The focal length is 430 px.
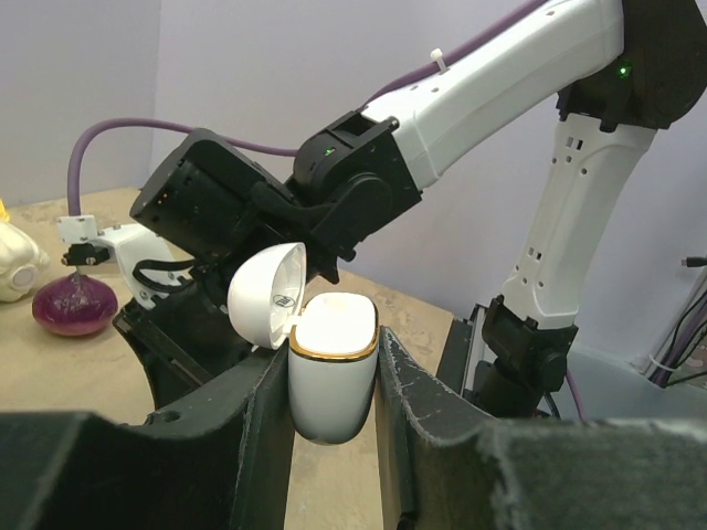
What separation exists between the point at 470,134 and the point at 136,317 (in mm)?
256

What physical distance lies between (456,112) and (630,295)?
1.854 ft

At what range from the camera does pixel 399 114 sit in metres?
0.269

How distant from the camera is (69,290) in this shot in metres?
0.431

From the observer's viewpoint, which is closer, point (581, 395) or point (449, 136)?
point (449, 136)

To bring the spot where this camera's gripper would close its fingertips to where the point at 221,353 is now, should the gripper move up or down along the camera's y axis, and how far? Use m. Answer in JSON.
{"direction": "down", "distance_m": 0.036}

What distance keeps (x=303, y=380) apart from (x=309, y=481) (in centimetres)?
30.7

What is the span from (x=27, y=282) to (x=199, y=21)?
1.867 feet

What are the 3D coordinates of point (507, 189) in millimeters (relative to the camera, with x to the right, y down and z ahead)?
(238, -128, 695)

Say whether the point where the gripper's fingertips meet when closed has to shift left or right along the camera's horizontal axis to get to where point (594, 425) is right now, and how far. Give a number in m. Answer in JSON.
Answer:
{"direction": "right", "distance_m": 0.027}

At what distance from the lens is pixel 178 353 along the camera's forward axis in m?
0.293

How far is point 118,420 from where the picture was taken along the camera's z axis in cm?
37.3

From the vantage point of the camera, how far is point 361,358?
10.4cm

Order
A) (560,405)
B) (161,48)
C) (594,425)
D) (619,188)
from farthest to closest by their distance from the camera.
(161,48)
(560,405)
(619,188)
(594,425)

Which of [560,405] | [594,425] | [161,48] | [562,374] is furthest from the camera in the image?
[161,48]

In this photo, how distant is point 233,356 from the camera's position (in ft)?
1.005

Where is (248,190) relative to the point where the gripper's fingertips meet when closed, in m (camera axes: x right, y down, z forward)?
(-0.058, -0.070, 0.106)

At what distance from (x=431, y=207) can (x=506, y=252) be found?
0.148 m

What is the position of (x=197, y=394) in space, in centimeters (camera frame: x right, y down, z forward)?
(-3.3, 2.6, 8.8)

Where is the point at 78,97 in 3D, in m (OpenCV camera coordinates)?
(-0.469, -0.285, 0.709)

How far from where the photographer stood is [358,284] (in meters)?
0.746

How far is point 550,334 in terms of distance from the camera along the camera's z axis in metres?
0.419

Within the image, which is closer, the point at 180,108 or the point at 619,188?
the point at 619,188

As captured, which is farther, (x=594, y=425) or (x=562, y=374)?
(x=562, y=374)

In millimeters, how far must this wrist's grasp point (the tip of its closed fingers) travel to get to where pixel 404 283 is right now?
662

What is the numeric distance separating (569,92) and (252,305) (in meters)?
0.350

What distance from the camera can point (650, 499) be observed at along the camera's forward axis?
3.0 centimetres
